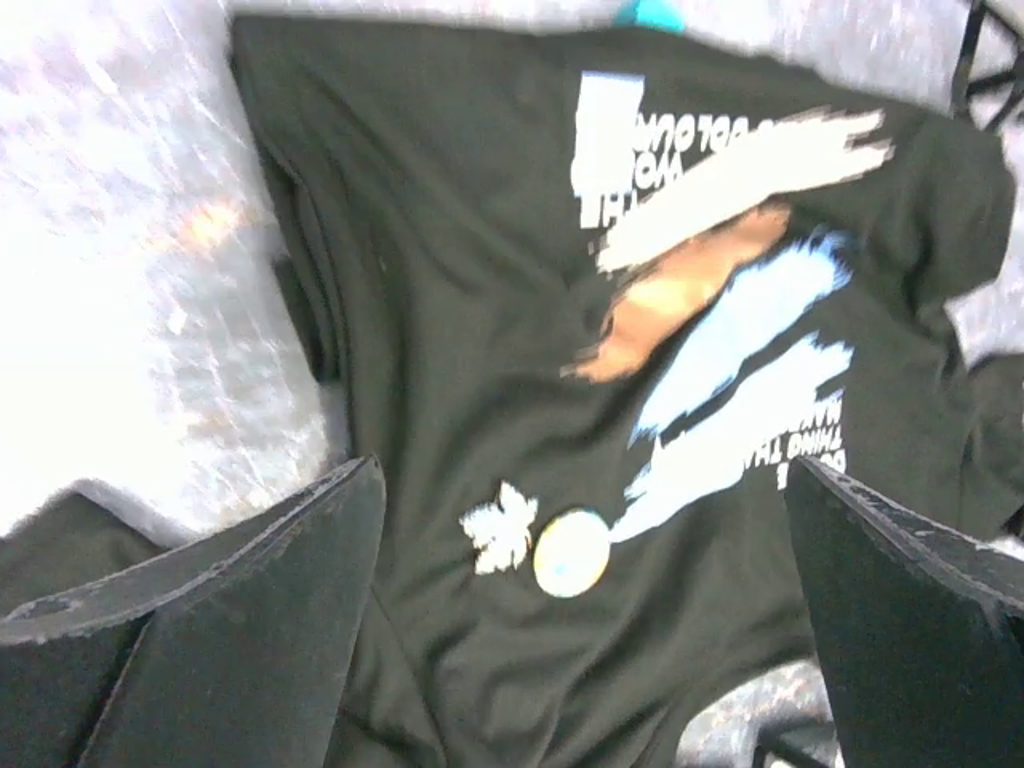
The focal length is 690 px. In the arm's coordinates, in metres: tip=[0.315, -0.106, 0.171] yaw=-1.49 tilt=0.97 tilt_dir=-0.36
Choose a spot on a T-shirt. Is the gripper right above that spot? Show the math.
T-shirt: at (636, 239)
Where the gripper would land: (391, 422)
Offset right in the picture ~ 0.124 m
Offset up in the picture ~ 0.084 m
Picture right, in the arm's axes = (cos(yaw), sin(yaw)) = (cos(-1.49), sin(-1.49)) = (0.081, -0.997)
Picture up, in the arm's axes = (-sin(yaw), cos(yaw)) = (0.997, 0.081)
Move = offset right * picture right + offset up * picture up = 0.124 * (0.081, -0.997) + 0.084 * (0.997, 0.081) = (0.094, -0.117) m
New position = tip + move = (0.315, -0.106) + (0.094, -0.117) = (0.409, -0.223) m
Length of the move = sqrt(0.094**2 + (-0.117)**2) = 0.150 m
Lined up (within 0.02 m)? 0.150 >= 0.02, so no
